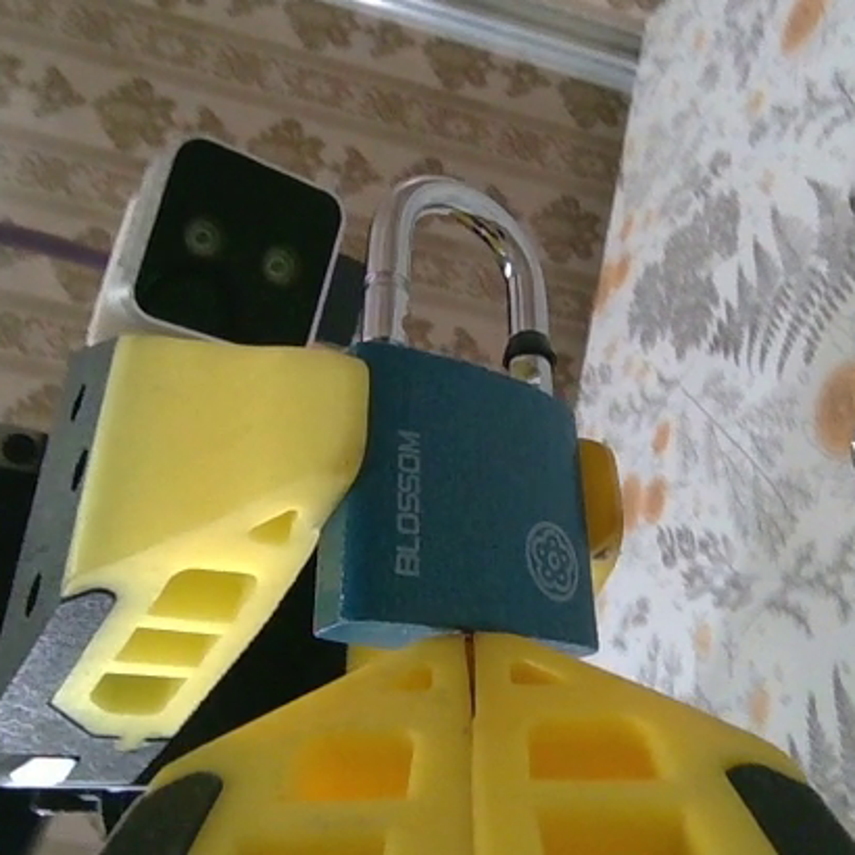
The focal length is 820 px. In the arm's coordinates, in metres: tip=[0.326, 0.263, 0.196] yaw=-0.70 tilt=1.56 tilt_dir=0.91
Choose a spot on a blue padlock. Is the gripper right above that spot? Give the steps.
Blue padlock: at (457, 514)
Going straight down, the gripper lands at: (473, 676)
Gap right in the image ≈ 0.015 m
Gap up in the image ≈ 0.010 m
Image right, in the arm's axes = (cos(yaw), sin(yaw)) = (cos(-0.70), sin(-0.70)) = (0.765, -0.644)
Image up, in the arm's axes = (-sin(yaw), cos(yaw)) = (0.644, 0.765)
Move = gap right × image right + gap up × image up = 0.015 × (0.765, -0.644) + 0.010 × (0.644, 0.765) = (0.018, -0.002) m
Target = tip + move = (0.326, 0.263) + (0.018, -0.002) = (0.344, 0.261) m
Distance to move = √(0.018² + (-0.002)²) = 0.018 m
Lined up (within 0.02 m)? 0.018 < 0.02, so yes
